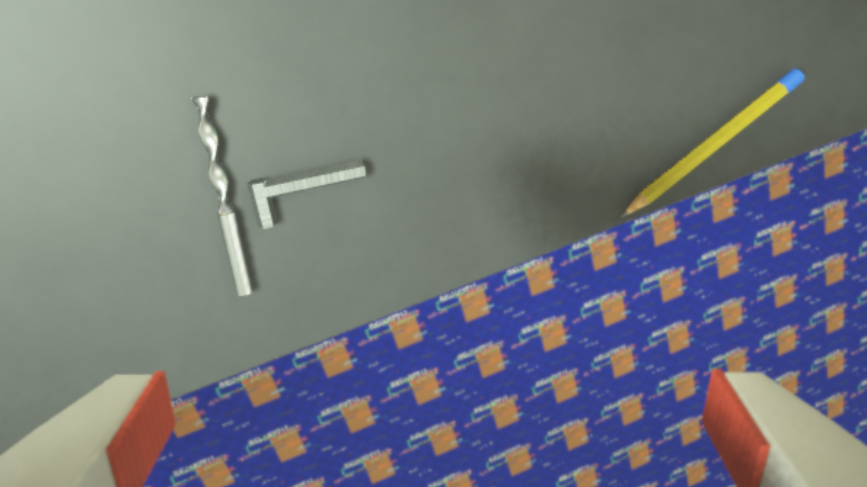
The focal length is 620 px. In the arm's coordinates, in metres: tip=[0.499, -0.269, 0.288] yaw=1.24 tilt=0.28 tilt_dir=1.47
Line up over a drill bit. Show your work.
Drill bit: at (225, 204)
Going straight down, the gripper lands at: (325, 136)
Gap right in the picture: about -0.049 m
Gap up in the picture: about -0.029 m
Picture right, in the arm's axes = (cos(yaw), sin(yaw)) = (cos(1.24), sin(1.24)) = (0.325, 0.946)
Picture up, in the arm's axes = (-sin(yaw), cos(yaw)) = (-0.946, 0.325)
Move = gap right * picture right + gap up * picture up = -0.049 * (0.325, 0.946) + (-0.029) * (-0.946, 0.325) = (0.012, -0.056) m
Target = tip + move = (0.499, -0.269) + (0.012, -0.056) = (0.511, -0.325) m
Distance to move = sqrt(0.012^2 + (-0.056)^2) = 0.057 m
Lined up to begin with (within 0.02 m)? 0.057 >= 0.02, so no
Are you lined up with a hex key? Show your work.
Hex key: at (297, 184)
Going straight down, the gripper lands at: (325, 136)
Gap right in the picture: about -0.015 m
Gap up in the picture: about -0.020 m
Picture right, in the arm's axes = (cos(yaw), sin(yaw)) = (cos(1.24), sin(1.24)) = (0.325, 0.946)
Picture up, in the arm's axes = (-sin(yaw), cos(yaw)) = (-0.946, 0.325)
Move = gap right * picture right + gap up * picture up = -0.015 * (0.325, 0.946) + (-0.020) * (-0.946, 0.325) = (0.014, -0.021) m
Target = tip + move = (0.499, -0.269) + (0.014, -0.021) = (0.513, -0.290) m
Distance to move = sqrt(0.014^2 + (-0.021)^2) = 0.025 m
Lined up (within 0.02 m)? 0.025 >= 0.02, so no
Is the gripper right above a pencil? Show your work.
Pencil: at (716, 140)
Going straight down, the gripper lands at: (325, 136)
Gap right in the picture: about 0.219 m
Gap up in the picture: about -0.016 m
Picture right, in the arm's axes = (cos(yaw), sin(yaw)) = (cos(1.24), sin(1.24)) = (0.325, 0.946)
Picture up, in the arm's axes = (-sin(yaw), cos(yaw)) = (-0.946, 0.325)
Move = gap right * picture right + gap up * picture up = 0.219 * (0.325, 0.946) + (-0.016) * (-0.946, 0.325) = (0.086, 0.202) m
Target = tip + move = (0.499, -0.269) + (0.086, 0.202) = (0.585, -0.067) m
Distance to move = sqrt(0.086^2 + 0.202^2) = 0.220 m
Lined up (within 0.02 m)? 0.220 >= 0.02, so no
